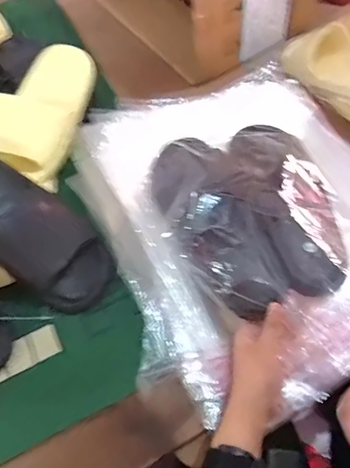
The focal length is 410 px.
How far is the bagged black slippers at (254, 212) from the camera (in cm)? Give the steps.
Edge pixels: (191, 137), (259, 321)
Real size: about 24.1 cm
Apparent size = sqrt((259 - 191)^2 + (321 - 137)^2) = 196 px
Depth = focal length * real size / apparent size = 410 * 24.1 / 196 = 50.4 cm
